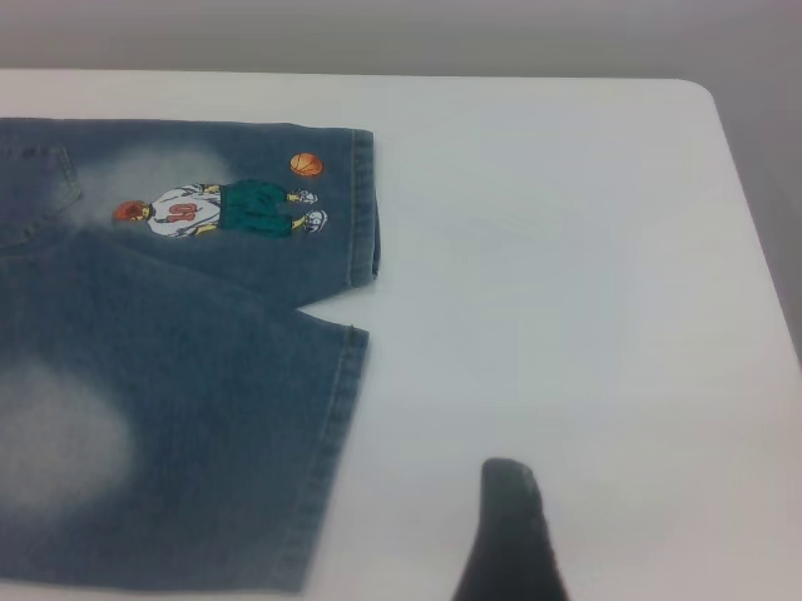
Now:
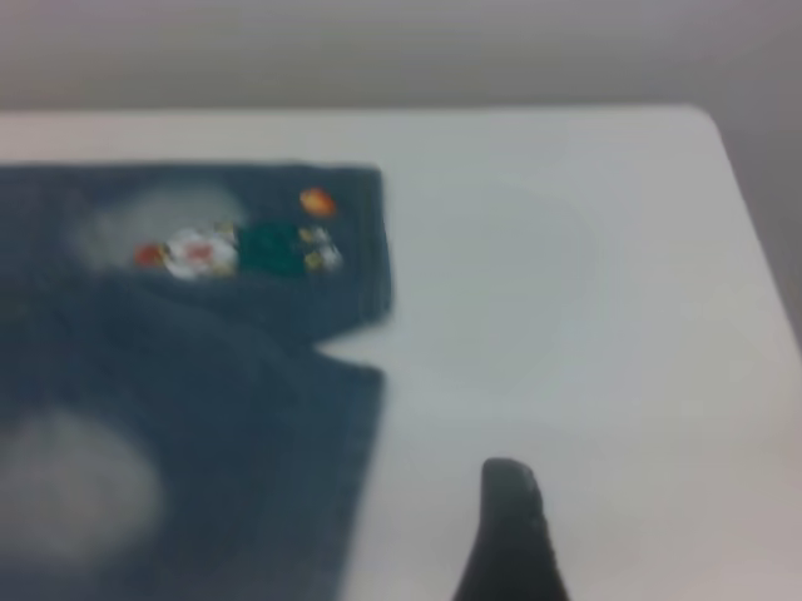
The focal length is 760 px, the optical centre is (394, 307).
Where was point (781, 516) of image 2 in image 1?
[765, 488]
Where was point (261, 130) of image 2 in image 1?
[251, 91]
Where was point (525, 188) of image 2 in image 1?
[518, 156]
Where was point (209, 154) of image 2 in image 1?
[197, 113]
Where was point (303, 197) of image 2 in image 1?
[293, 158]
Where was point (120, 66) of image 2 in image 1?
[109, 23]
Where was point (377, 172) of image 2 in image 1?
[370, 135]
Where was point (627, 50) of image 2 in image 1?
[626, 19]
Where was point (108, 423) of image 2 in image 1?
[84, 379]
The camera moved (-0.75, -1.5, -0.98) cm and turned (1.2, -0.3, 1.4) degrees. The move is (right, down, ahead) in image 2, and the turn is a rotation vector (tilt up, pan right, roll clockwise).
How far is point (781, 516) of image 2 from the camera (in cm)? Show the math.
In image 1: (765, 488)
Lens distortion: small
Without the rotation = (765, 488) rotated by (-1.2, 0.3, -1.4) degrees = (776, 496)
Shift in y = 496 - 516 = -20 px
Pixels from centre = 496 - 307 = 189 px
Depth = (focal length · move down - pixels from centre · move ahead) / shift = (760 · (-1.5) - 189 · (-0.98)) / (-20) = (-1140 - (-185.22)) / (-20) = -954.78 / (-20) = 47.7 cm
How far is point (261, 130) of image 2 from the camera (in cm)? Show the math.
In image 1: (251, 91)
Lens distortion: small
Without the rotation = (251, 91) rotated by (-1.2, 0.3, -1.4) degrees = (251, 112)
Shift in y = 112 - 130 = -18 px
Pixels from centre = 112 - 307 = -195 px
Depth = (focal length · move down - pixels from centre · move ahead) / shift = (760 · (-1.5) - (-195) · (-0.98)) / (-18) = (-1140 - 191.1) / (-18) = -1331.1 / (-18) = 73.9 cm
